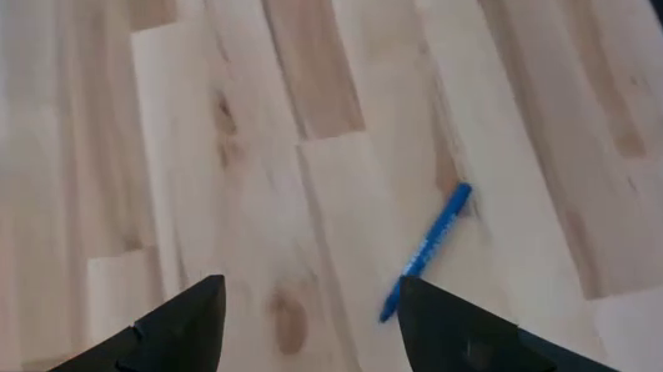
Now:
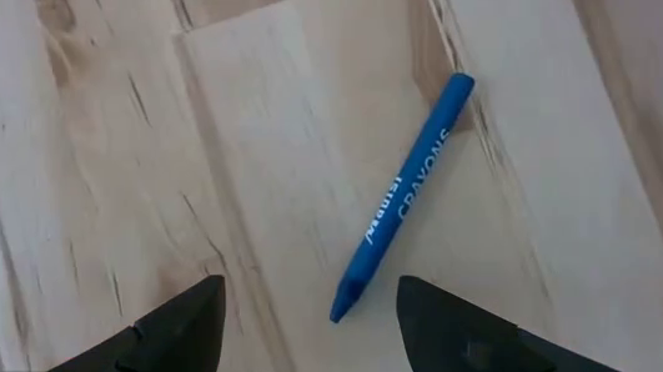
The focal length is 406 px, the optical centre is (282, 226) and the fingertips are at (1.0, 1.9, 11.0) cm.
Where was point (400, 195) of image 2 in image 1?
[426, 249]
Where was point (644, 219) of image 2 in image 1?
[572, 280]
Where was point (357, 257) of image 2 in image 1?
[397, 286]
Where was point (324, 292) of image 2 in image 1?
[375, 306]
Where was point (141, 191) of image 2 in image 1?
[269, 235]
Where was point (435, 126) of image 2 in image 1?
[448, 212]
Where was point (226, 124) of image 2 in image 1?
[325, 202]
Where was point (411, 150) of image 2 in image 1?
[433, 224]
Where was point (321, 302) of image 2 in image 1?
[373, 312]
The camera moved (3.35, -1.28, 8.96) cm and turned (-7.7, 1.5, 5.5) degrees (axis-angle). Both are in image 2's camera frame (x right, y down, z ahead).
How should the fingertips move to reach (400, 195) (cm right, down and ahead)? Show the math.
Match in image 1: (426, 249)
Lens distortion: small
Corrected for the turn = (426, 249) rotated by (7.7, -1.5, -5.5) degrees = (414, 181)
Disparity in x = 414 - 400 = 14 px
Pixels from centre = 414 - 282 = 132 px
Depth = (focal length × move right - pixels from centre × move ahead) / disparity = (406 × 3.35 - 132 × 8.96) / 14 = (1360.1 - 1182.72) / 14 = 177.38 / 14 = 12.7 cm
Right of the camera = (x - centre x) × depth / focal length = (400 - 282) × 12.7 / 406 = 3.7 cm
Down from the camera = (y - centre y) × depth / focal length = (195 - 226) × 12.7 / 406 = -1.0 cm
From the fingertips = (right, down, depth) - fingertips = (3.7, -1.0, 12.7) - (1.0, 1.9, 11.0) = (2.7, -2.9, 1.7) cm
If I closed now, would that point be between the fingertips? no
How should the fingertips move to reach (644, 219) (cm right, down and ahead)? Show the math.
Match in image 1: (572, 280)
Lens distortion: small
Corrected for the turn = (572, 280) rotated by (7.7, -1.5, -5.5) degrees = (556, 198)
Disparity in x = 556 - 644 = -88 px
Pixels from centre = 556 - 282 = 274 px
Depth = (focal length × move right - pixels from centre × move ahead) / disparity = (406 × 3.35 - 274 × 8.96) / (-88) = (1360.1 - 2455.04) / (-88) = -1094.94 / (-88) = 12.4 cm
Right of the camera ≈ 11.2 cm
Down from the camera ≈ -0.2 cm
From the fingertips = (right, down, depth) - fingertips = (11.2, -0.2, 12.4) - (1.0, 1.9, 11.0) = (10.2, -2.1, 1.4) cm
If I closed now, would that point be between the fingertips? no
